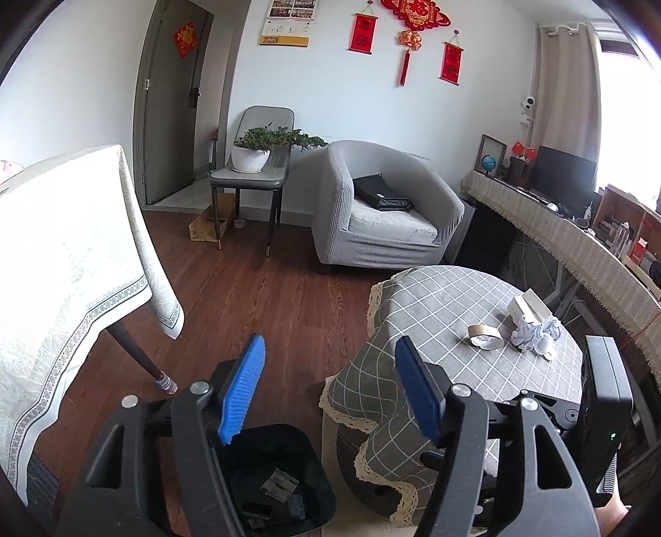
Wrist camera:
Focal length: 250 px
Operator: What's the distance from my viewpoint to the grey armchair located at (392, 225) in metres? Just the number.
Robot: 1.134
Operator: depth of the small box located at (531, 308)
I need it in metres. Just the number.
Robot: 0.358
Operator: How far is the point at (307, 63) from me, looking through this camera in metres? Just the number.
Robot: 1.175
Operator: Compare the depth of the round checked table located at (455, 298) and the point at (446, 394); which is closer to the camera?
Robot: point at (446, 394)
Operator: In this picture, how far from the camera is the dark bin located at (285, 488) in metres? Just the number.
Robot: 0.471
Operator: What's the distance to the potted plant located at (252, 157) from the camera position in metres? Just the number.
Robot: 1.189
